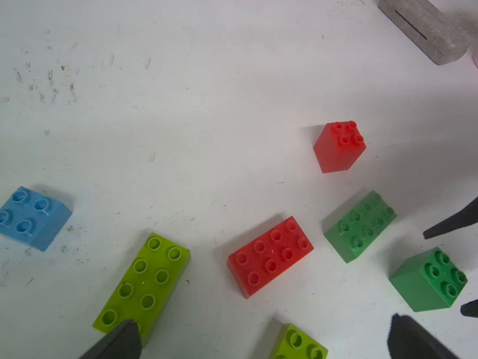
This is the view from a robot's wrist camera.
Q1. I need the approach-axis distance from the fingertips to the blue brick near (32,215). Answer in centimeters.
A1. around 8.8 cm

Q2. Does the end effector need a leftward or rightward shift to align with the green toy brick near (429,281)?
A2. right

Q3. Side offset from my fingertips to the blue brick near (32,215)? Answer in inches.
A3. 6.4 in to the left

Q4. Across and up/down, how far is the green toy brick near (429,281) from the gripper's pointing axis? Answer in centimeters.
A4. 12.2 cm to the right; 6.1 cm down

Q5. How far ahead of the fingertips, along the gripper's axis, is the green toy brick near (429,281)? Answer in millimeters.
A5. around 81 mm

